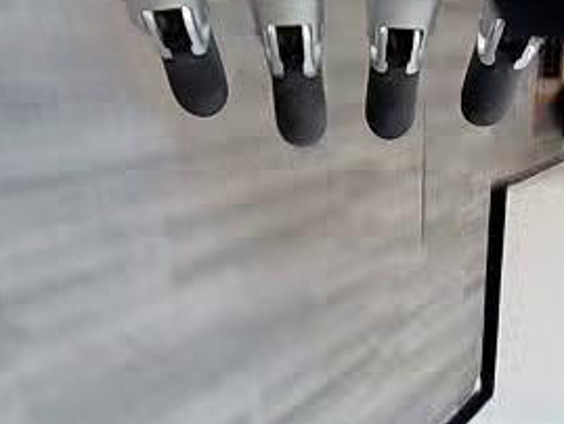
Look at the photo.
<question>Which has more distance from the camera: point (355, 391) or point (9, 187)?</question>
<answer>Point (355, 391).</answer>
<question>Which has more distance from the camera: point (183, 204) or point (317, 288)?</question>
<answer>Point (317, 288).</answer>
<question>Which has more distance from the camera: point (177, 91) or point (114, 307)?</question>
<answer>Point (114, 307).</answer>
<question>Range to point (149, 116)?</question>
<answer>~0.75 m.</answer>
<question>what is distance between point (114, 307) and point (183, 204)</question>
<answer>~0.14 m.</answer>
<question>Q: distance between point (317, 288) and point (355, 391)?</question>
<answer>~0.24 m.</answer>
